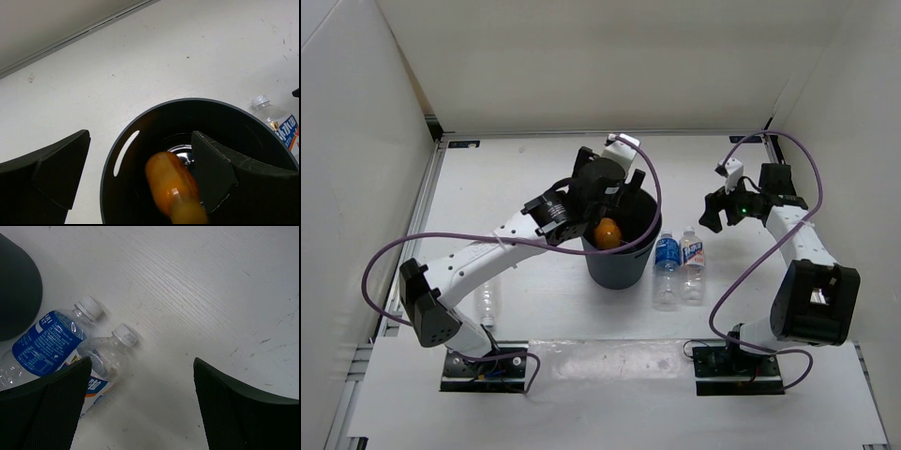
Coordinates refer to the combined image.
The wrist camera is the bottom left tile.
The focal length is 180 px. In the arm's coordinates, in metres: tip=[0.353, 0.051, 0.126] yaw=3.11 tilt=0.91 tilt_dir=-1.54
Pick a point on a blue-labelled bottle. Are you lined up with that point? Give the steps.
Blue-labelled bottle: pixel (46, 340)
Going straight down, the gripper lands at: (151, 354)
Gap right in the picture ≈ -0.118 m
Gap up in the picture ≈ 0.017 m
Picture right, in the arm's axes = (cos(yaw), sin(yaw)) = (cos(3.11), sin(3.11)) = (-1.000, 0.032)
Picture up, in the arm's axes = (-sin(yaw), cos(yaw)) = (-0.032, -1.000)
Move = gap right × picture right + gap up × picture up = -0.118 × (-1.000, 0.032) + 0.017 × (-0.032, -1.000) = (0.117, -0.021) m
Target = tip + move = (0.353, 0.051) + (0.117, -0.021) = (0.470, 0.030) m
Distance to move = √(0.117² + (-0.021)²) = 0.119 m
Lined up (within 0.02 m)? 0.119 ≥ 0.02, so no
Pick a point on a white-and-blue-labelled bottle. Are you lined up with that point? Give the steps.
White-and-blue-labelled bottle: pixel (105, 354)
Going straight down, the gripper lands at: (151, 354)
Gap right in the picture ≈ -0.050 m
Gap up in the picture ≈ 0.001 m
Picture right, in the arm's axes = (cos(yaw), sin(yaw)) = (cos(3.11), sin(3.11)) = (-1.000, 0.032)
Picture up, in the arm's axes = (-sin(yaw), cos(yaw)) = (-0.032, -1.000)
Move = gap right × picture right + gap up × picture up = -0.050 × (-1.000, 0.032) + 0.001 × (-0.032, -1.000) = (0.050, -0.003) m
Target = tip + move = (0.353, 0.051) + (0.050, -0.003) = (0.403, 0.048) m
Distance to move = √(0.050² + (-0.003)²) = 0.050 m
Lined up (within 0.02 m)? 0.050 ≥ 0.02, so no
